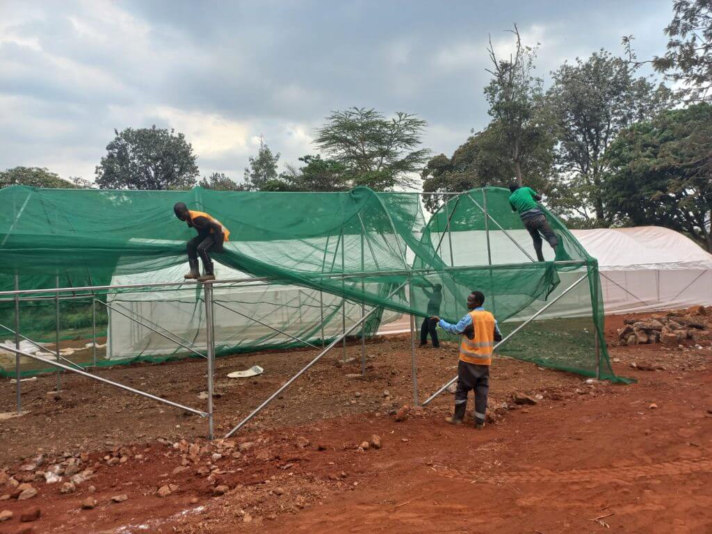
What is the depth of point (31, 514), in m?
3.389
